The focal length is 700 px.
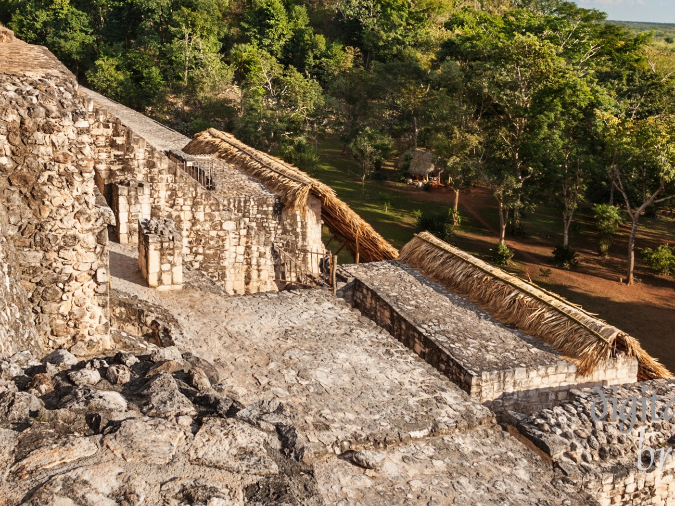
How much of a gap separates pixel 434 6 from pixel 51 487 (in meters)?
42.2

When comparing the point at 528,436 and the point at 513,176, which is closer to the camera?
the point at 528,436

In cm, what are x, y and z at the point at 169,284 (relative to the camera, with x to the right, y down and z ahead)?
(-237, 44, 970)

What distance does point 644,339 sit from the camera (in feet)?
52.5

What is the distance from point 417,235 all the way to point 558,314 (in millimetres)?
3408

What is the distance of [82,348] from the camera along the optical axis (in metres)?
5.96

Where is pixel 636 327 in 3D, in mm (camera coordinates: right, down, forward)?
(6926, 1727, 16639)

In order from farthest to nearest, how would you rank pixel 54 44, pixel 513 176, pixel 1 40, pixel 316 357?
pixel 54 44, pixel 513 176, pixel 1 40, pixel 316 357

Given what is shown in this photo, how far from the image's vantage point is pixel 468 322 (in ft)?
29.3

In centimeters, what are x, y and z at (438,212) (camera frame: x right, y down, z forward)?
(342, -137, 2390)

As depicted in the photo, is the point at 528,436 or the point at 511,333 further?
the point at 511,333

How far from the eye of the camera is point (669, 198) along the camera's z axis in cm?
2030

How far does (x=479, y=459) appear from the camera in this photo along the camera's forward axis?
5.86 metres

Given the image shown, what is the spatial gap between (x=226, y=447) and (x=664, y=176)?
60.9 ft

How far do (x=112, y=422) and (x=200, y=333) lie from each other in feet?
18.3

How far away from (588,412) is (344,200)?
18.8 meters

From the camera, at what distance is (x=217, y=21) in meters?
36.5

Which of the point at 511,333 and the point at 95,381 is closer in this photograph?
the point at 95,381

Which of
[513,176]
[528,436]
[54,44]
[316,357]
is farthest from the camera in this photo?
[54,44]

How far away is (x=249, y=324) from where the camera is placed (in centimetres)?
845

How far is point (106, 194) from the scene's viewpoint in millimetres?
11589

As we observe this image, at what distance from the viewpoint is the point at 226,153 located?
15.5 metres

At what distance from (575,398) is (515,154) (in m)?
16.0
